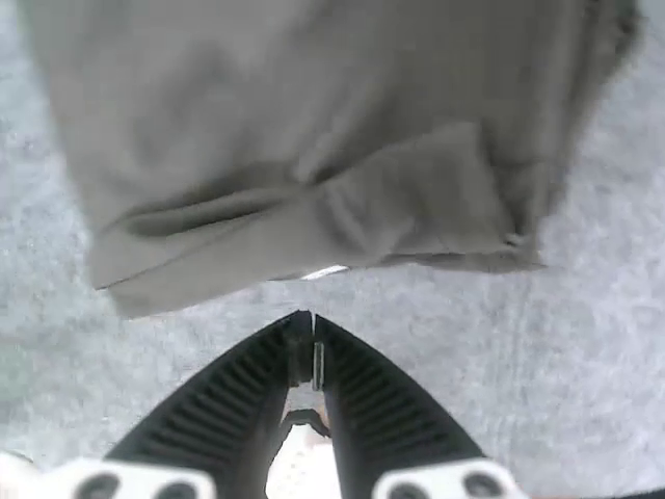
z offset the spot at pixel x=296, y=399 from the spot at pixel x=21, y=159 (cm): 7.4
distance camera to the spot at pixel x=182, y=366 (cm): 23.9
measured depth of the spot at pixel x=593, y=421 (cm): 25.3
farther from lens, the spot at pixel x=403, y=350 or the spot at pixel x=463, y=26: spot at pixel x=403, y=350
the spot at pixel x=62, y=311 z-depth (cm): 22.0
